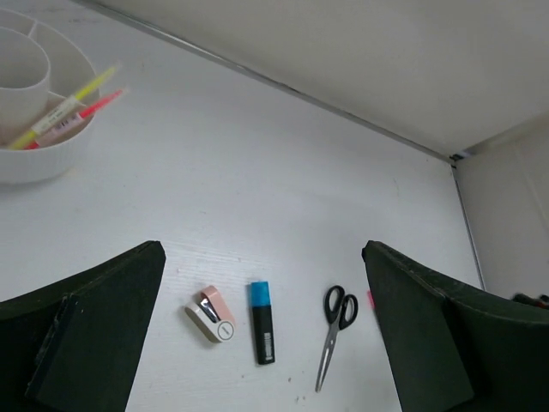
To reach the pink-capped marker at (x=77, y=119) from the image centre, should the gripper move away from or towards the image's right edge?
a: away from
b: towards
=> a
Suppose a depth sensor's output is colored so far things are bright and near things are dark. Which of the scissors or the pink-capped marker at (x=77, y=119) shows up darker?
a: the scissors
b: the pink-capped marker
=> b
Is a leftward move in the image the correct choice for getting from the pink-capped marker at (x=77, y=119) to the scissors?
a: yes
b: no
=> b
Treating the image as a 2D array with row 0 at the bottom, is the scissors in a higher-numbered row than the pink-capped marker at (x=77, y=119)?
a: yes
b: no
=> b
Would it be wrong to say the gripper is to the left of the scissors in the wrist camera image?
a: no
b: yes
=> a
